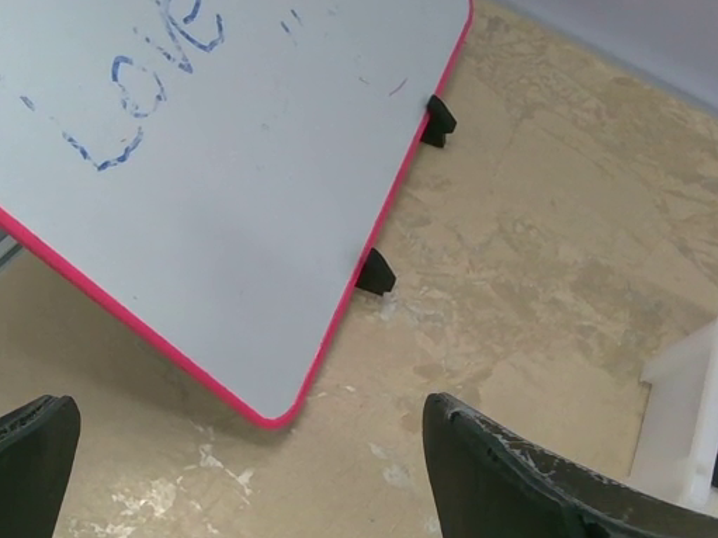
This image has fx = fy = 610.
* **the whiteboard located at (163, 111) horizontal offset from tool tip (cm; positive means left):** +4.8
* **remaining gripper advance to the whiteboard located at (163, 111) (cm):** 18.7
